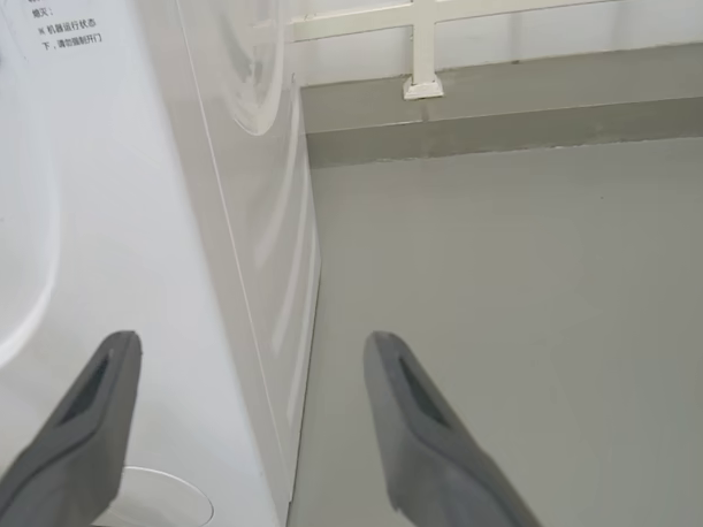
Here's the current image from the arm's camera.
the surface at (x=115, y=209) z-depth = 27.4 centimetres
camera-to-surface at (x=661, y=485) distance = 54.4 centimetres
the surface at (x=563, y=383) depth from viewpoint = 63.5 centimetres
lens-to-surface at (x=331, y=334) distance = 70.5 centimetres
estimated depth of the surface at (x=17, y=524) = 5.7 centimetres
